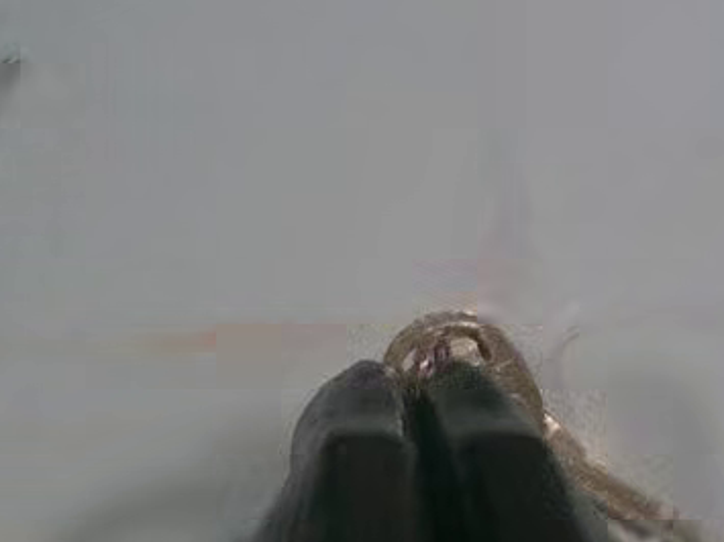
The real-world distance between the spot at pixel x=496, y=233 and the spot at pixel x=559, y=475 is approximately 9.7 centimeters.
The spot at pixel x=472, y=457 lies at a distance from the spot at pixel x=335, y=441 of about 1.2 centimeters.
distance from the spot at pixel x=539, y=375 to the spot at pixel x=145, y=496 is roughly 6.7 centimeters
The depth offset of the spot at pixel x=555, y=345 relative to the spot at pixel x=472, y=457 is 7.2 centimeters.
Along the camera's viewing axis, the spot at pixel x=145, y=496 is 11.6 centimeters out.
The estimated depth of the spot at pixel x=335, y=441 from the camera is 7.3 centimeters.
